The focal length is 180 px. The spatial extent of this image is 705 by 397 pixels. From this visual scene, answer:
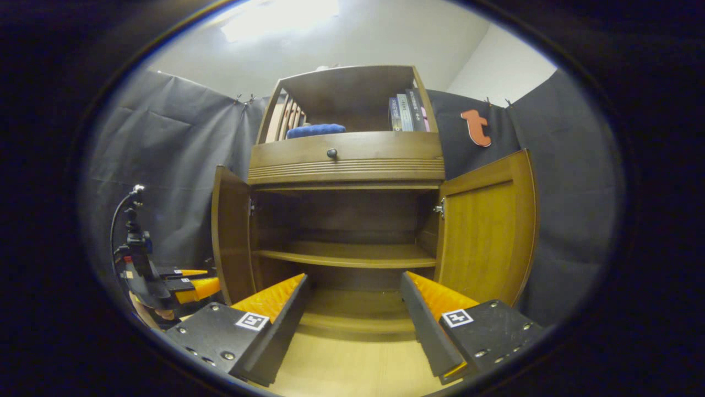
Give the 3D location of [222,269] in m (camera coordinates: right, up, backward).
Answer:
(-0.301, -0.174, -0.297)

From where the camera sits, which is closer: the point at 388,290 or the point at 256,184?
the point at 256,184

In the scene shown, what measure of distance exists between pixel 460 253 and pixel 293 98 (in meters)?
0.991

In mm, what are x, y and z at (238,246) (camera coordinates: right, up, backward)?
(-304, -130, -383)

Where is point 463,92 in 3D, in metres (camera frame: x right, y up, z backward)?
(1.339, 1.520, -1.437)

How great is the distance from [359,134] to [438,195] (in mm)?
276

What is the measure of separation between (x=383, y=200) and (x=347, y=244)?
0.902ft

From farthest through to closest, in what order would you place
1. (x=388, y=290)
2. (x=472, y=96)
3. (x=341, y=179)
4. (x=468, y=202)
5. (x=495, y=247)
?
(x=472, y=96) > (x=388, y=290) > (x=341, y=179) > (x=468, y=202) > (x=495, y=247)

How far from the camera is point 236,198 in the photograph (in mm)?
390

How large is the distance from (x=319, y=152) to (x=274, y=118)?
0.603 metres

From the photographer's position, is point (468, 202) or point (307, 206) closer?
point (468, 202)

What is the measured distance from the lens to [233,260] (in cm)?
34.8

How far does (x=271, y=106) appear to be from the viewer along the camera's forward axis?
541mm

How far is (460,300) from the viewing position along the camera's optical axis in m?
0.083

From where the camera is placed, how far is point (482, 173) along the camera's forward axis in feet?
0.731

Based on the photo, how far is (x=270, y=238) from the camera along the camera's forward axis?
557mm

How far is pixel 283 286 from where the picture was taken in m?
0.120

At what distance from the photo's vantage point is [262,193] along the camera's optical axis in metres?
0.531

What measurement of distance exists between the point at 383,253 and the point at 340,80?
827 mm

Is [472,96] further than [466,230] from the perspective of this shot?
Yes

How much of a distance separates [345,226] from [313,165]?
0.446m

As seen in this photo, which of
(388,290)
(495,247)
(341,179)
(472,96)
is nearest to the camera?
(495,247)

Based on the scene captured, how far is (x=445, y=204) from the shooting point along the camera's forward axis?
38.0 cm
